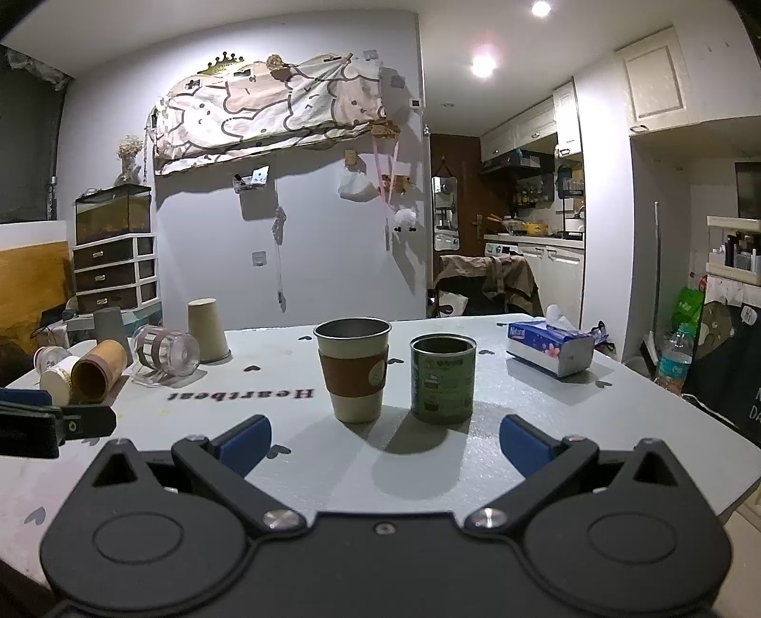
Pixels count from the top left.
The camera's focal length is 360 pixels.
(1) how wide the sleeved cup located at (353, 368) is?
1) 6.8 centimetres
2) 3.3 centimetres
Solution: 1
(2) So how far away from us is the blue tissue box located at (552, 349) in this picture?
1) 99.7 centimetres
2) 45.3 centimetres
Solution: 2
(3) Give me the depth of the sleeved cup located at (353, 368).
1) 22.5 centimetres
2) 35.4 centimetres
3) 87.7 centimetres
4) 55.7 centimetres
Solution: 2
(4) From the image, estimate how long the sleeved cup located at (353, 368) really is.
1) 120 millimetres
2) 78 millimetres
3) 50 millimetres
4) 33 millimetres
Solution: 1
